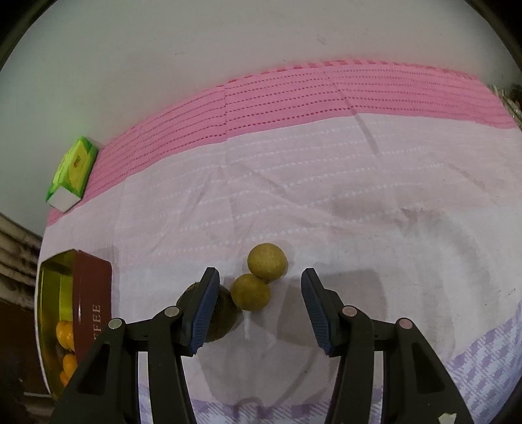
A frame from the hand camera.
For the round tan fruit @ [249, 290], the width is twenty-six millimetres.
